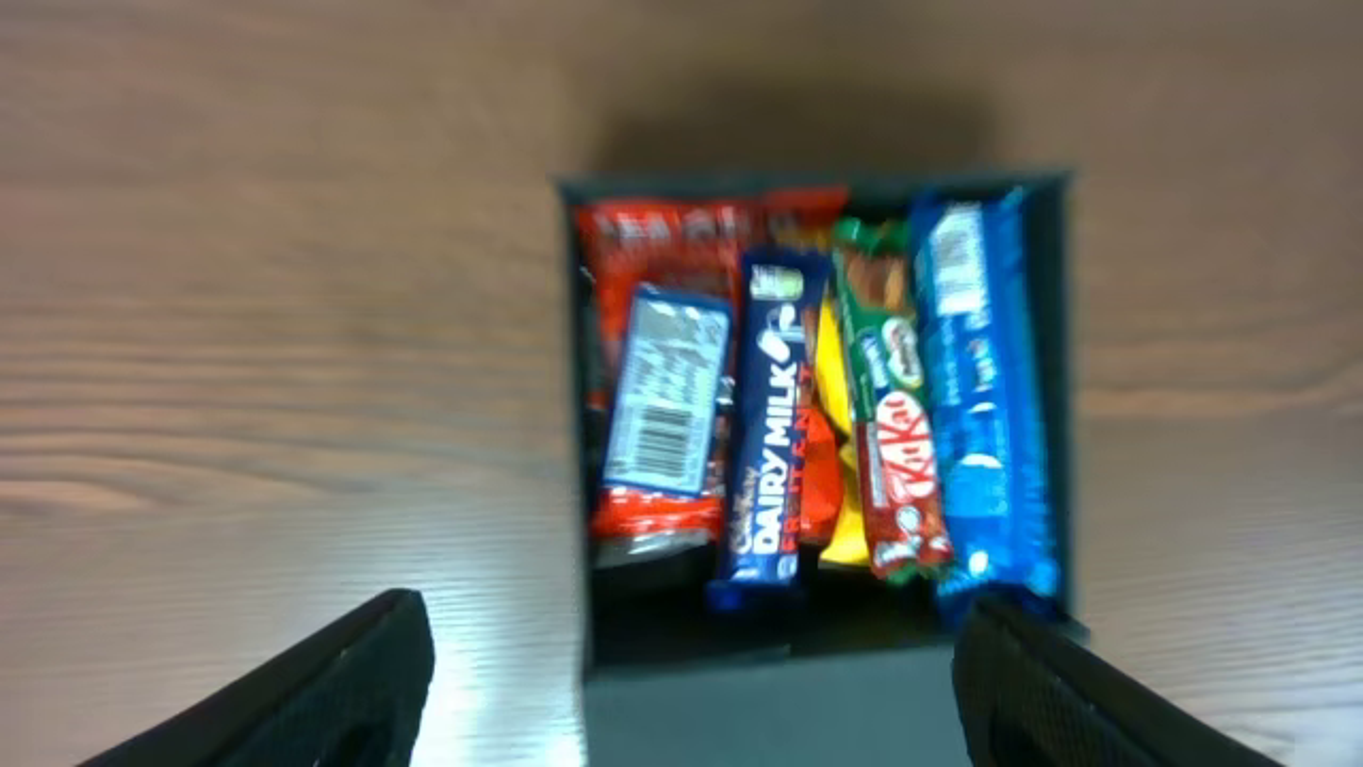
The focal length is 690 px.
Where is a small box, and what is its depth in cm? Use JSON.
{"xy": [820, 689], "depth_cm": 26.3}
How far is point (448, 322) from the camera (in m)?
0.315
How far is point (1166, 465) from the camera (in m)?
0.359
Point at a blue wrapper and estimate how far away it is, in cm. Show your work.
Position in the image: (972, 252)
Edges: (963, 203), (998, 585)
Size in pixels = sqrt((998 - 963)**2 + (585 - 203)**2) = 384 px
True size ~ 15.0 cm
Depth = focal length * true size / size in pixels = 690 * 15.0 / 384 = 27.0 cm
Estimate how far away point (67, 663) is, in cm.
30.4
